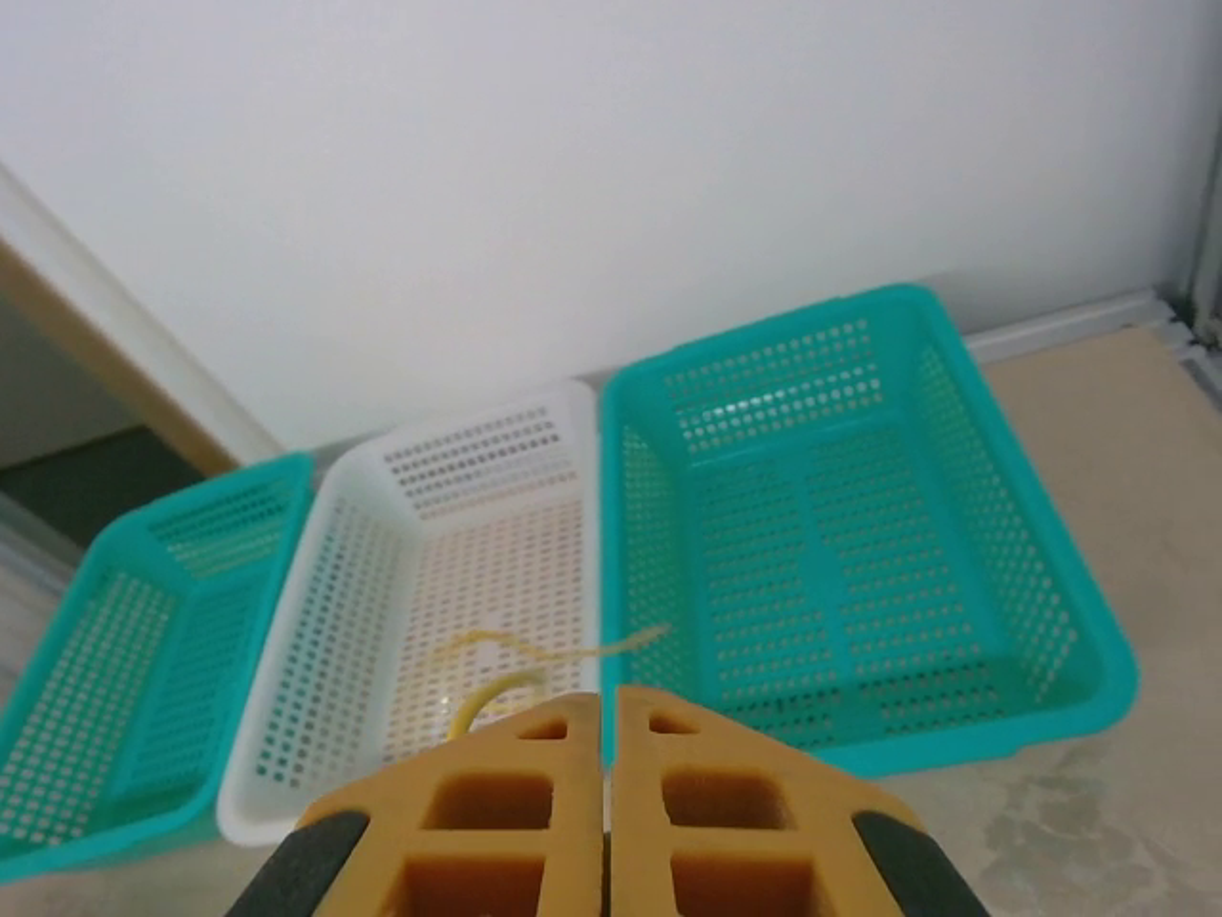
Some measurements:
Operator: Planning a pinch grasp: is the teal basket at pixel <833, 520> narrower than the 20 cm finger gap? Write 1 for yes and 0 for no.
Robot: 0
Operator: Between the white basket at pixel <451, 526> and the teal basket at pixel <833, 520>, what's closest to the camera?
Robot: teal basket
